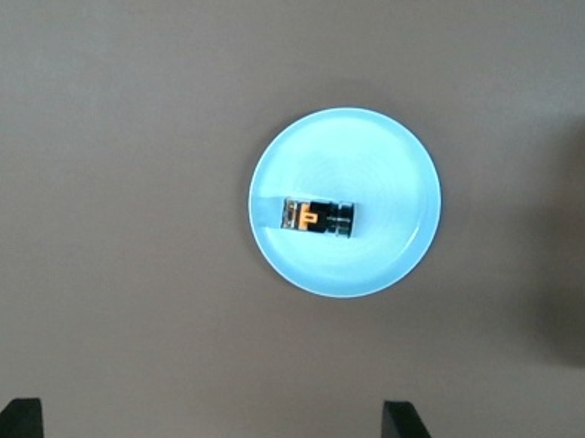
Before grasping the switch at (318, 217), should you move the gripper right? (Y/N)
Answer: Y
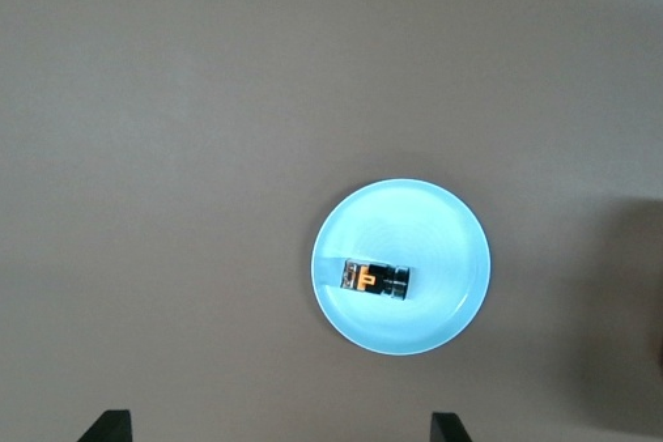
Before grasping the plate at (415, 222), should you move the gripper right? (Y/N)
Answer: Y
